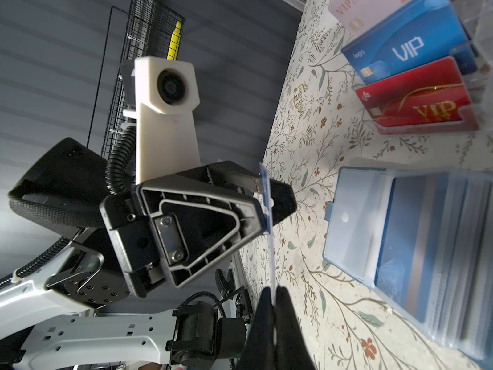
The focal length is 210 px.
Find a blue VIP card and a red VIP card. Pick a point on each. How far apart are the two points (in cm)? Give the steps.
Blue VIP card: pixel (415, 37), depth: about 13.8 cm
Red VIP card: pixel (423, 95), depth: about 15.3 cm
Gap in the image plane: about 3.4 cm
Depth gap = 15.3 - 13.8 = 1.5 cm
Straight-line distance = sqrt(gap in the image plane^2 + depth gap^2) = sqrt(3.4^2 + 1.5^2) = 3.7 cm
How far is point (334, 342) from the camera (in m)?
0.221
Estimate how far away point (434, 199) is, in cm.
13.3
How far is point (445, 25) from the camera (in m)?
0.122
